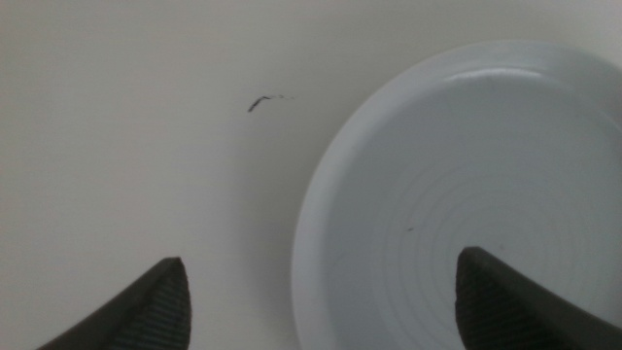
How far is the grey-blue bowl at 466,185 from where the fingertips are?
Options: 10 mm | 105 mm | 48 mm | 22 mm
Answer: 105 mm
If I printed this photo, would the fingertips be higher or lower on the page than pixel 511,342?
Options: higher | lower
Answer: higher
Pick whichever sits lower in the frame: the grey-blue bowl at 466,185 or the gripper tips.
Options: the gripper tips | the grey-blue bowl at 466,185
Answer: the gripper tips
